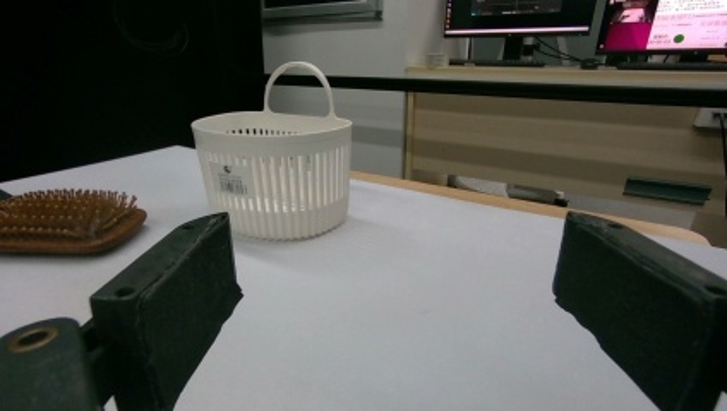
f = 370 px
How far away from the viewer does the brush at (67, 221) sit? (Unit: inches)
about 12.7 inches
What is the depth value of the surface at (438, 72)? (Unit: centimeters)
about 136.1 centimeters
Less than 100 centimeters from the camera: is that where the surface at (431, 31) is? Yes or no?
no
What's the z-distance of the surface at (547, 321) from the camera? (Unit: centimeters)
about 24.1 centimeters
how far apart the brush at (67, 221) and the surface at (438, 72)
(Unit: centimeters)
about 127.0 centimeters
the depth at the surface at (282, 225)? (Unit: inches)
about 13.2 inches
